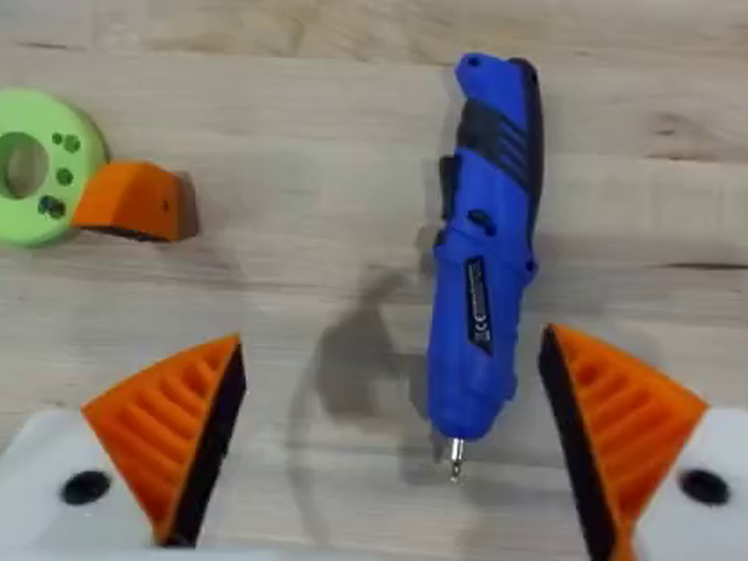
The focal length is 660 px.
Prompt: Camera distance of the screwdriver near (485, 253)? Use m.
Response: 0.338 meters

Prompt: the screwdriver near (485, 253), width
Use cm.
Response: 5.5 centimeters

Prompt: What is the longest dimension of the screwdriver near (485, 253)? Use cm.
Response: 20.0 centimeters

